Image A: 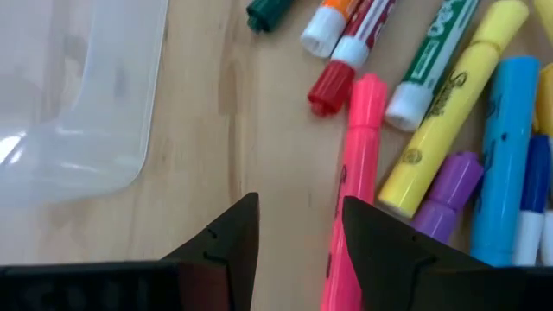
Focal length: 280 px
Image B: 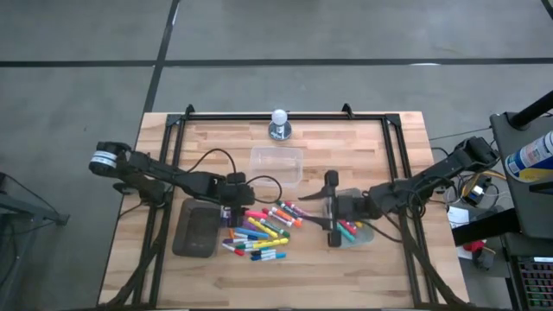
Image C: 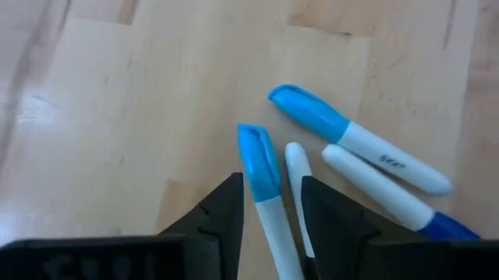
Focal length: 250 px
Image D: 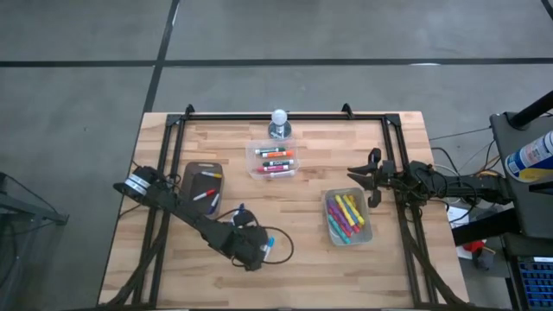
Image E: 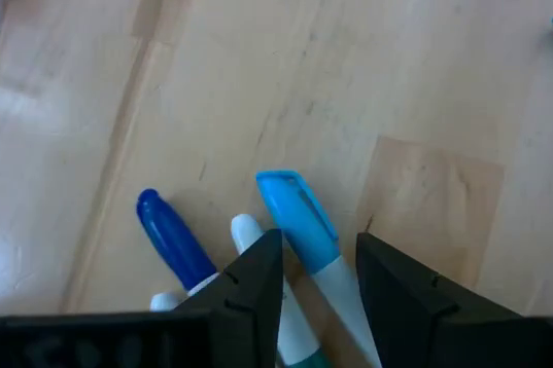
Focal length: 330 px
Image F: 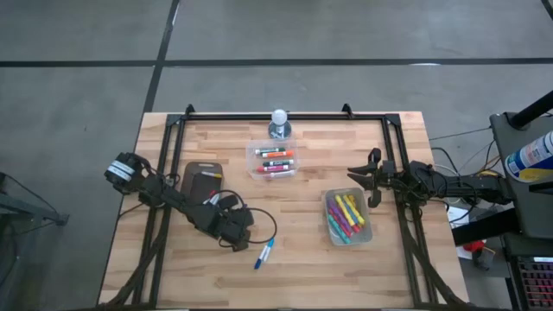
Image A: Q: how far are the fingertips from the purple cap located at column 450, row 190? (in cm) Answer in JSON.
{"estimate_cm": 7.2}

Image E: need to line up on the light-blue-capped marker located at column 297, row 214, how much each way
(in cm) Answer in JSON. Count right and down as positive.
{"right_cm": -0.9, "down_cm": -1.1}

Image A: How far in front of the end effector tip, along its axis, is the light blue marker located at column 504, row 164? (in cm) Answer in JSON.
{"estimate_cm": 2.3}

